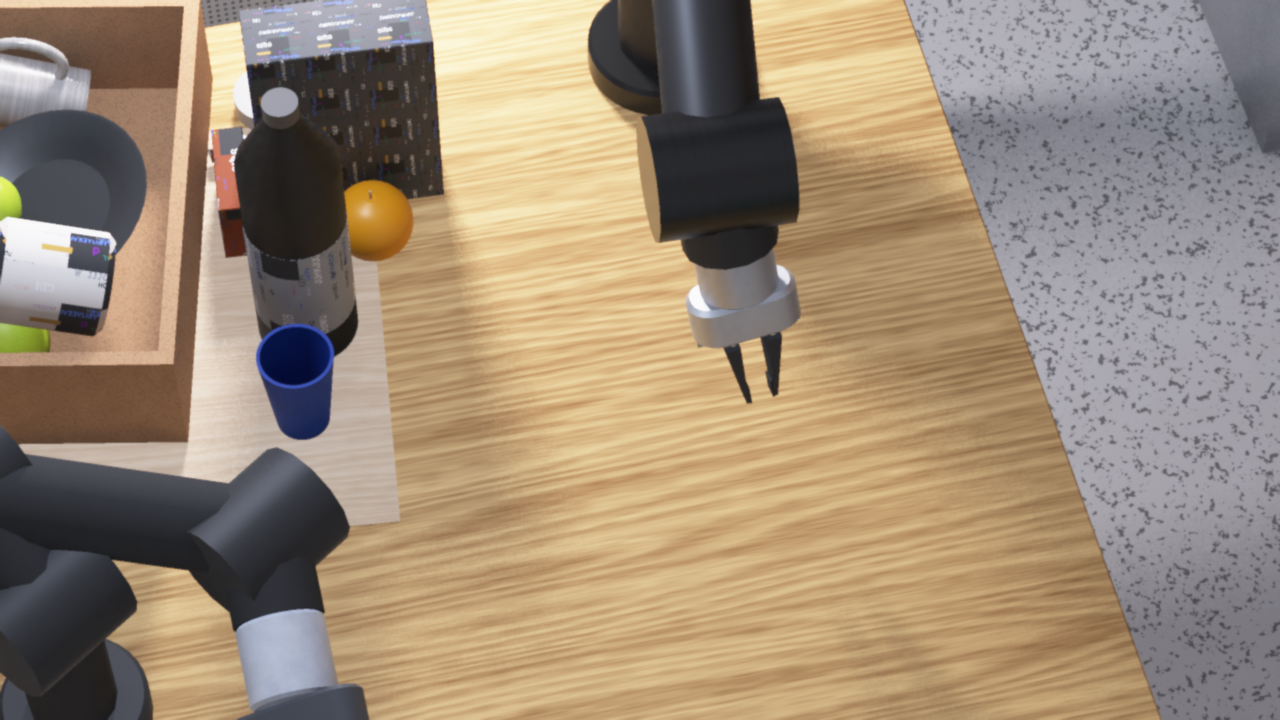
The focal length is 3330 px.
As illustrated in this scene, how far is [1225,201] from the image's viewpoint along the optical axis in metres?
3.854

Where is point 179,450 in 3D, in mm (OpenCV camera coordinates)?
(-395, 78, 2858)

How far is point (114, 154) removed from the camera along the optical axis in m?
2.924

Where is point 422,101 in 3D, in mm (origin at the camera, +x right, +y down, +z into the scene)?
(-189, -225, 2898)

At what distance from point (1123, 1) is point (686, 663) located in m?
1.546

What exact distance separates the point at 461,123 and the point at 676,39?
18.12 inches

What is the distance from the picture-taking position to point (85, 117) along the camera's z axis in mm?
2940

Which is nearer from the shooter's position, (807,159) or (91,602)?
(91,602)

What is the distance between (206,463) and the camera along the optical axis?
285.1 centimetres

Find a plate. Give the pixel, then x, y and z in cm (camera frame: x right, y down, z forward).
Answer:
[75, 171], at (-49.7, -16.6, 293.6)

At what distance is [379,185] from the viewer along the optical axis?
2.941 meters

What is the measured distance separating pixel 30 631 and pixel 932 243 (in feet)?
3.017

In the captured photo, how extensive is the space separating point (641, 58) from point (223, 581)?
2.428 ft

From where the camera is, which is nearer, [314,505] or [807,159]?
[314,505]

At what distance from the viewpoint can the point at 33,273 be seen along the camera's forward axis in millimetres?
2761

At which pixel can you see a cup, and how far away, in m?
(298, 378), 2.867 m

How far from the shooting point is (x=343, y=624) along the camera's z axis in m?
2.765

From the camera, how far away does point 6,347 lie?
111.21 inches

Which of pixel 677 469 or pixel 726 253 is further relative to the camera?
pixel 677 469
